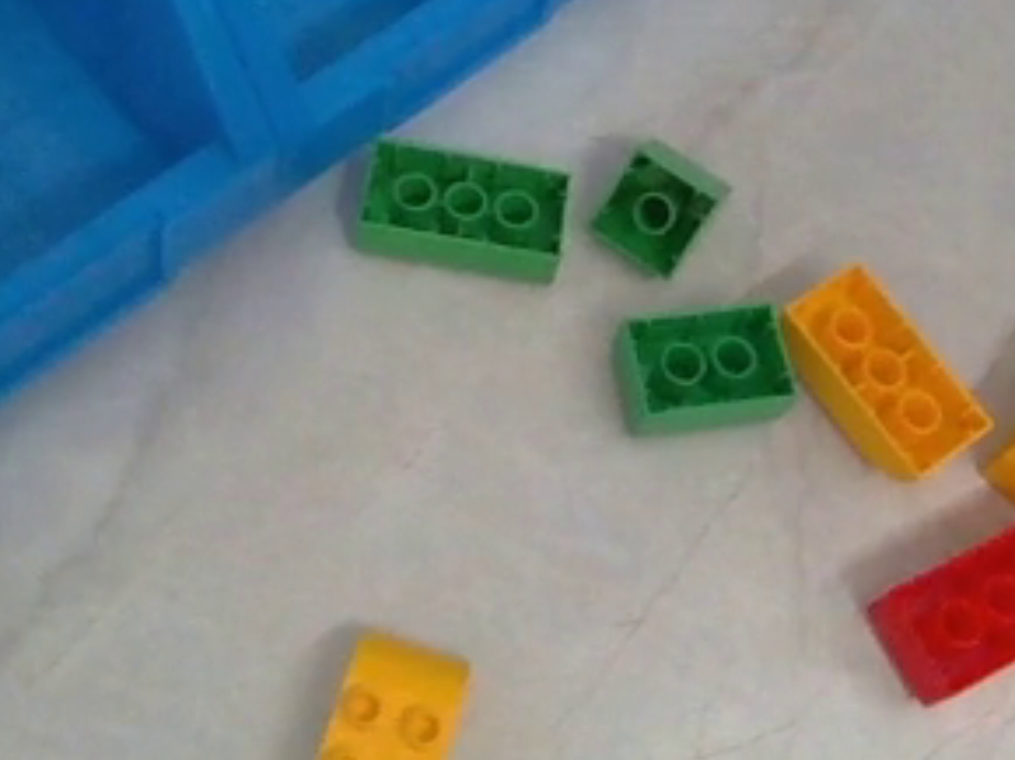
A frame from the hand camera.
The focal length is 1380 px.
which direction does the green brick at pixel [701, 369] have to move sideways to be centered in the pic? left
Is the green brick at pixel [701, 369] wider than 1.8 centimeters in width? yes
